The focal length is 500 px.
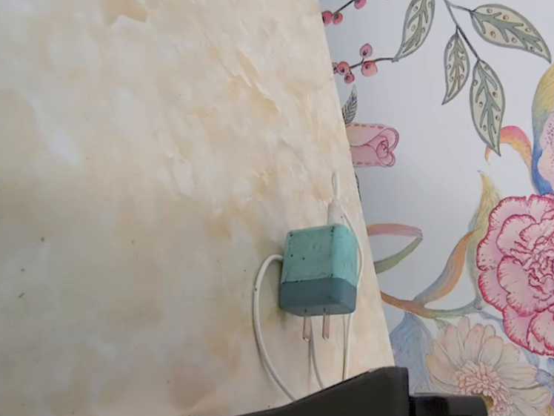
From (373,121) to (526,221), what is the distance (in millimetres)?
191

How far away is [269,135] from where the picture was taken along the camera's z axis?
338 millimetres

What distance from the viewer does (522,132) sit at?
0.483 metres

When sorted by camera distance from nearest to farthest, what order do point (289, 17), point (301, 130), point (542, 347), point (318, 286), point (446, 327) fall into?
point (318, 286), point (301, 130), point (289, 17), point (542, 347), point (446, 327)

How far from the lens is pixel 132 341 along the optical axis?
191 mm

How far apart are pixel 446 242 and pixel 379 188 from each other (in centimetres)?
9.2

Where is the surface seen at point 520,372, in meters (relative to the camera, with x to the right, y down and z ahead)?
(0.253, 0.159, 0.477)

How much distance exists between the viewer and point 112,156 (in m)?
0.208

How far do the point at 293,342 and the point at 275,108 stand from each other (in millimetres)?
150

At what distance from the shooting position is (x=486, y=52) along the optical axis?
0.500m

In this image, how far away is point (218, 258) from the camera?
25.2 cm

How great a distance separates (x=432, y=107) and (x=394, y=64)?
62 millimetres

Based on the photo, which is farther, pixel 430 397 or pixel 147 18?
pixel 147 18

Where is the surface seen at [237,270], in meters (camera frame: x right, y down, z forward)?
(-0.019, 0.031, 0.264)

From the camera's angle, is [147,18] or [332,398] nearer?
[332,398]

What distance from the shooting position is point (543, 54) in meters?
0.476

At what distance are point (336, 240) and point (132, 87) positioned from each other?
5.10 inches

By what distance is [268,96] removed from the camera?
1.146ft

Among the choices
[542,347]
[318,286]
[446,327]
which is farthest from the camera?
[446,327]

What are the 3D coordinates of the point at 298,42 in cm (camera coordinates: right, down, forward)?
(2.1, -12.5, 42.2)

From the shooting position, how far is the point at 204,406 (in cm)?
21.5

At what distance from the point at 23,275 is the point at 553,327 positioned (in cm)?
47.5

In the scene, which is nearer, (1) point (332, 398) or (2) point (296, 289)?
(1) point (332, 398)
